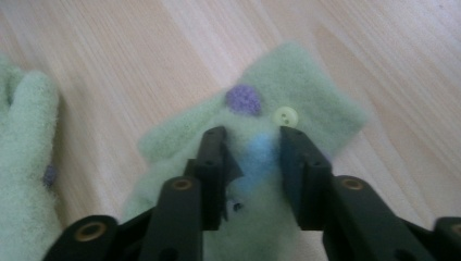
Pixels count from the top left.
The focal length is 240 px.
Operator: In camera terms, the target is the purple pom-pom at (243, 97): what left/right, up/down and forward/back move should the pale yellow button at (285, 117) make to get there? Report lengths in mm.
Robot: left 18mm, then up 9mm, then back 2mm
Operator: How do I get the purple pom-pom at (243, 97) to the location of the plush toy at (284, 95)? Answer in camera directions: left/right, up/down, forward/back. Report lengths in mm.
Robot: right 19mm, then up 2mm, then forward 6mm
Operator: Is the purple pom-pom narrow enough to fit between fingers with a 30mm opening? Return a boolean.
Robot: true
